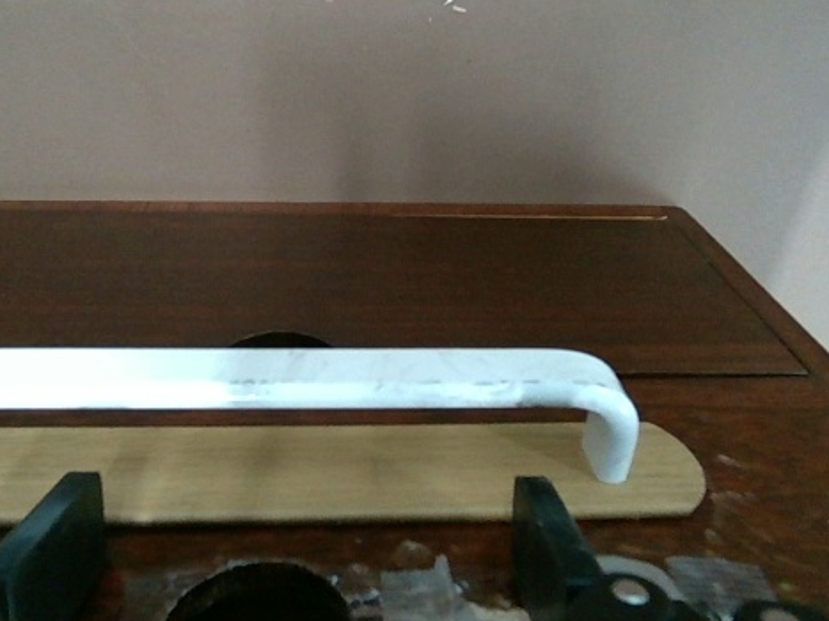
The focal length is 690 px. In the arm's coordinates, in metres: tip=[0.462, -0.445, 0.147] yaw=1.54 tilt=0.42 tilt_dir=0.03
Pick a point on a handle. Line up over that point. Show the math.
Handle: pixel (260, 378)
Where the gripper would land: (310, 512)
Error right in the picture ≈ -0.008 m
Error up in the picture ≈ 0.040 m
Picture right, in the arm's axes = (cos(yaw), sin(yaw)) = (cos(1.54), sin(1.54)) = (0.031, 1.000)
Picture up, in the arm's axes = (-sin(yaw), cos(yaw)) = (-1.000, 0.031)
Move = error right × picture right + error up × picture up = -0.008 × (0.031, 1.000) + 0.040 × (-1.000, 0.031) = (-0.040, -0.007) m
Goal = tip + move = (0.462, -0.445) + (-0.040, -0.007) = (0.422, -0.452) m
Length of the move = √((-0.040)² + (-0.007)²) = 0.041 m
Lined up already (within 0.02 m)? 0.041 ≥ 0.02, so no
